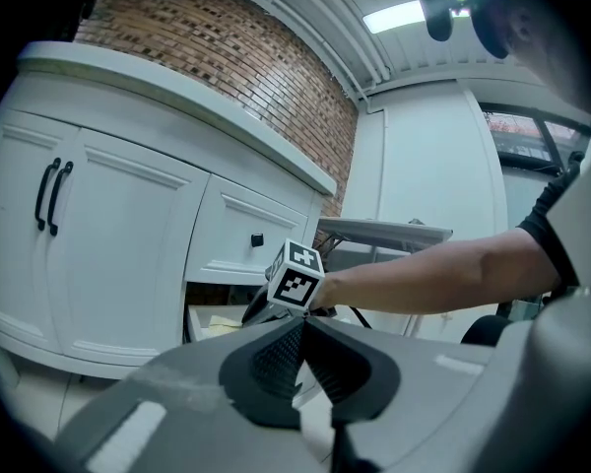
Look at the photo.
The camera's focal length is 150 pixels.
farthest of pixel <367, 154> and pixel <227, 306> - Pixel <367, 154>
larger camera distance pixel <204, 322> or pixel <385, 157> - Pixel <385, 157>
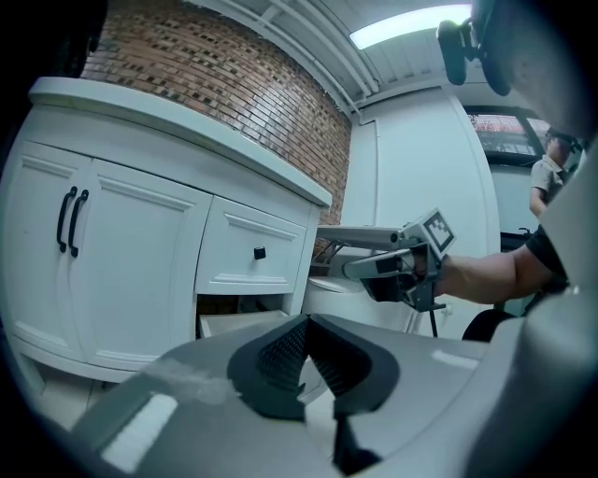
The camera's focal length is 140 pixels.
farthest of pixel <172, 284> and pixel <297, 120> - Pixel <297, 120>
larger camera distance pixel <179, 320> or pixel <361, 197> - Pixel <361, 197>
